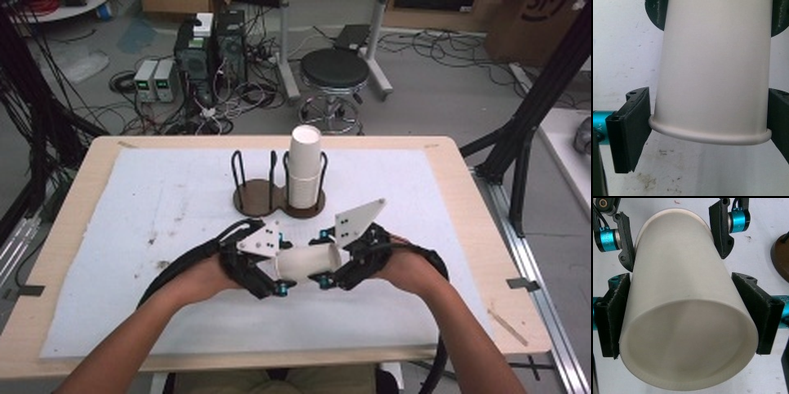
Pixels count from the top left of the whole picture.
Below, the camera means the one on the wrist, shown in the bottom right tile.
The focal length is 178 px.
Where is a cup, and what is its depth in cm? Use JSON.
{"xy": [685, 299], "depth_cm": 6.5}
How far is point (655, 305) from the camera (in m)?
0.07
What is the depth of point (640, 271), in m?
0.09
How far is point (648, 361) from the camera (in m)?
0.08
